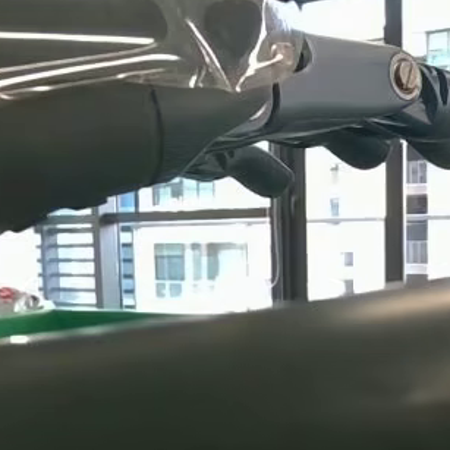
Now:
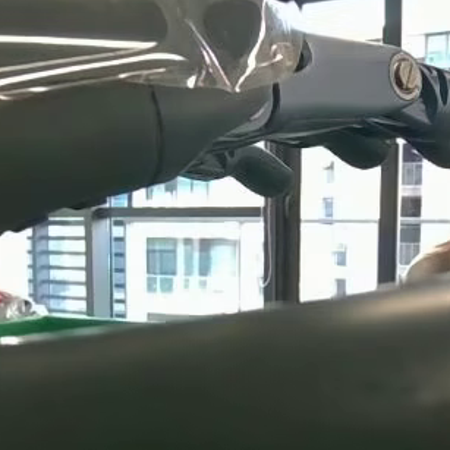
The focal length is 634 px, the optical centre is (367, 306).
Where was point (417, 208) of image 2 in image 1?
[423, 206]
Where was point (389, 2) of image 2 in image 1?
[388, 0]
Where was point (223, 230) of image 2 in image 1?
[230, 234]
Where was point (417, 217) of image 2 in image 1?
[423, 214]
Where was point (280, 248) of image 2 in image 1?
[287, 248]
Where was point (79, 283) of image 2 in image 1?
[89, 290]
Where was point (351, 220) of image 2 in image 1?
[357, 219]
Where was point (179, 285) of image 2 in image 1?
[188, 290]
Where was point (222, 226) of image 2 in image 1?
[229, 229]
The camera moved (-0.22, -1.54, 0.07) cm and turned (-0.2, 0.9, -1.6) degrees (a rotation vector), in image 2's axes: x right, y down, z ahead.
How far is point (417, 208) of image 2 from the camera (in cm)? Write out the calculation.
Match in image 1: (423, 206)
Lens distortion: small
With the camera's turn undone = (423, 206) rotated by (0.2, -0.9, 1.6) degrees = (416, 205)
Parallax in y = 205 - 208 = -3 px, too small to triangulate
Estimated depth: about 246.7 cm
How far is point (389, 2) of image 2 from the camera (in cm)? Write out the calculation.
Match in image 1: (388, 0)
Lens distortion: small
With the camera's turn undone = (388, 0) rotated by (0.2, -0.9, 1.6) degrees = (387, -2)
Parallax in y = -2 - 2 = -4 px, too small to triangulate
Estimated depth: about 190.1 cm
